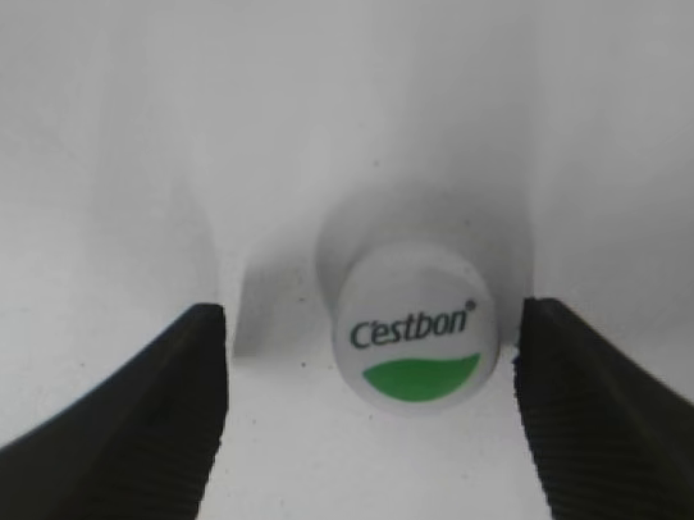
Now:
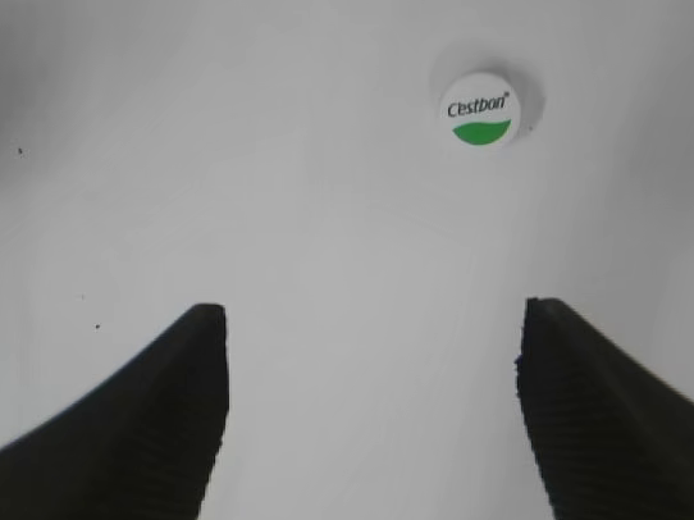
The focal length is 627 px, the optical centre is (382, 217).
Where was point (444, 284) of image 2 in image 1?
out of view
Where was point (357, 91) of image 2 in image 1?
[161, 270]
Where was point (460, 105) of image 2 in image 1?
[376, 327]
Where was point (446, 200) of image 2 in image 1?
[353, 474]
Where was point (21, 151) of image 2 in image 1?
out of view
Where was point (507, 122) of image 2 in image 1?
[474, 357]
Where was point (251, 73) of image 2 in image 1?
out of view
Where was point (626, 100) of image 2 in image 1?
out of view
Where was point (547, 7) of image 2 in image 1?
[556, 109]
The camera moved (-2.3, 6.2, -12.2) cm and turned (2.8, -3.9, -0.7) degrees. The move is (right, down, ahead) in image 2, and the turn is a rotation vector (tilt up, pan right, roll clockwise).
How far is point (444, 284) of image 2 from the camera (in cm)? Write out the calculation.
In image 1: out of view, so can't triangulate
Depth ≈ 24.9 cm
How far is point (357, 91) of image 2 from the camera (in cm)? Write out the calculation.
In image 1: (161, 270)
Lens distortion: small
Corrected for the turn = (161, 270) rotated by (-2.8, 3.9, 0.7) degrees = (206, 297)
Disparity in y = 297 - 91 = 206 px
Pixels from centre = 297 - 217 = 80 px
Depth = (focal length · move down - pixels from centre · move ahead) / disparity = (627 · 6.2 - 80 · (-12.2)) / 206 = (3887.4 - (-976)) / 206 = 4863.4 / 206 = 23.6 cm
